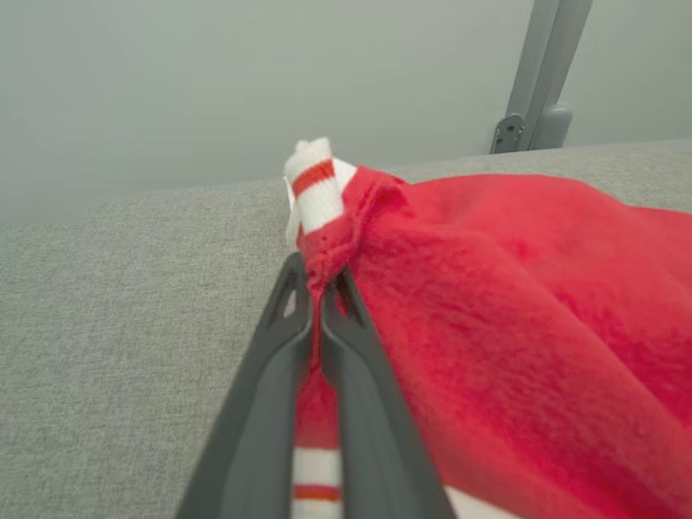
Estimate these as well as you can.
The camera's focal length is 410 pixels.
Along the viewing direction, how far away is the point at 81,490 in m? ~0.127m
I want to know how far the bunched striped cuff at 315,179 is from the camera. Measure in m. ~0.118m
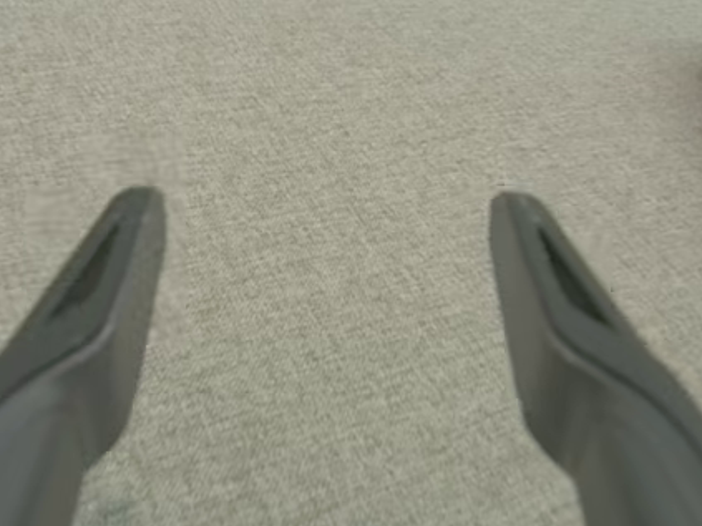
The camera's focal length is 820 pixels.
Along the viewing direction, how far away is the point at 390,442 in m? ~0.167m
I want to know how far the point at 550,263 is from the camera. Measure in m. ~0.095m
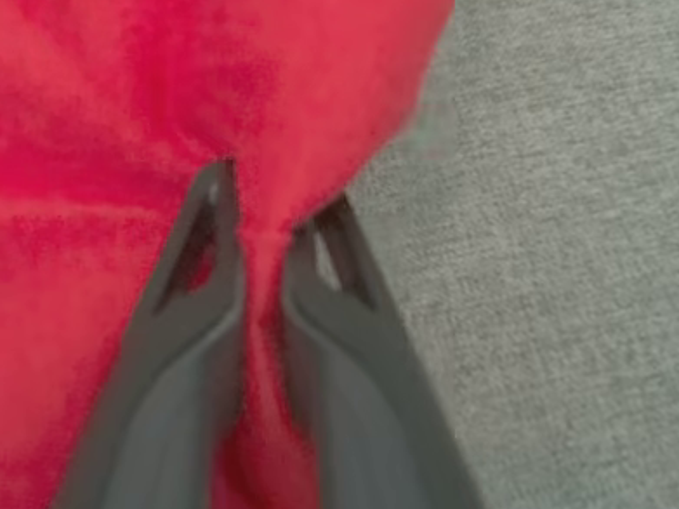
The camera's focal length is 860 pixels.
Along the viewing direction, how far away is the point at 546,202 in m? ~0.151m
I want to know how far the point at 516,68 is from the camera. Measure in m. ~0.157m
